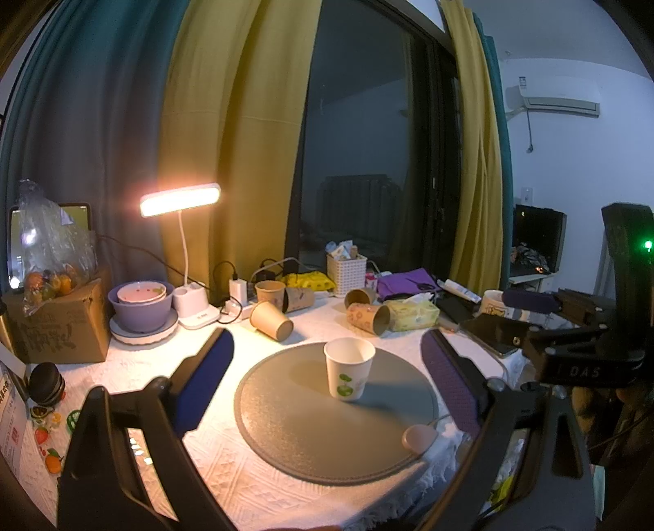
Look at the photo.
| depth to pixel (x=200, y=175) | 48.5cm. |
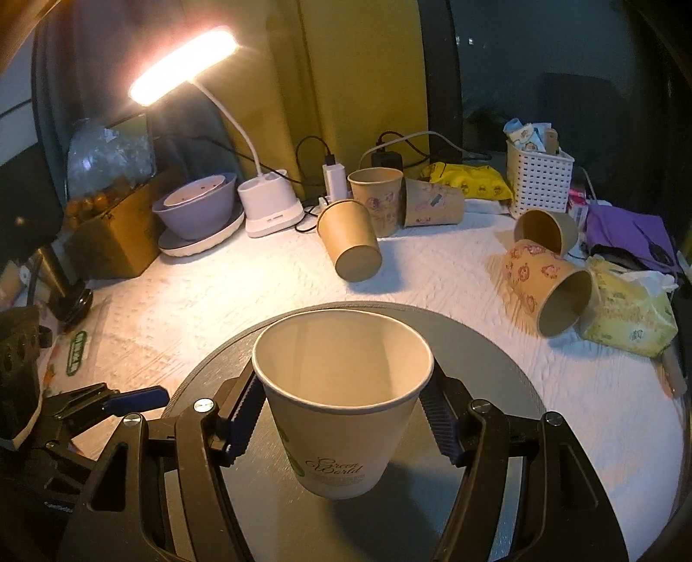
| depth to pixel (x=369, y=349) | 12.3cm. |
